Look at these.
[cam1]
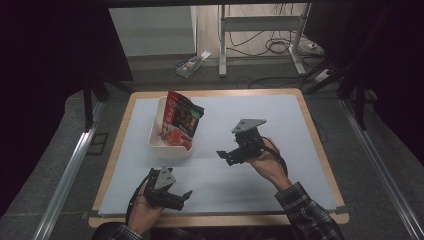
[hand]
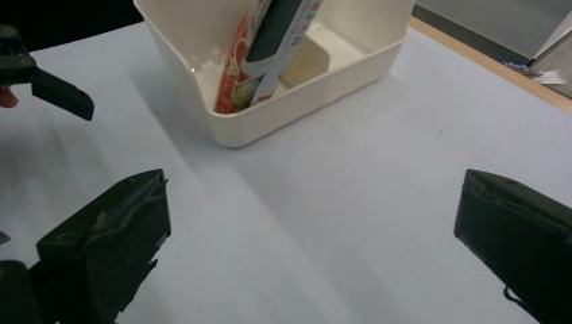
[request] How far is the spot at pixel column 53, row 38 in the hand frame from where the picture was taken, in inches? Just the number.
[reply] 42
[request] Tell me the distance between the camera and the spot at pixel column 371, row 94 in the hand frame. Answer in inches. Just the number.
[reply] 12
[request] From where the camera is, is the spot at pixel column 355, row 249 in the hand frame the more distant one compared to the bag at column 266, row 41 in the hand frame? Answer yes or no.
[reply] Yes.
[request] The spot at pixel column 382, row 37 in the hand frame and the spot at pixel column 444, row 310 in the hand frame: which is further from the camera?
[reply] spot at pixel column 382, row 37 in the hand frame
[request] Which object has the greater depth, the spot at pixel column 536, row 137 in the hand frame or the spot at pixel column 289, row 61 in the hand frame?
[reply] spot at pixel column 536, row 137 in the hand frame
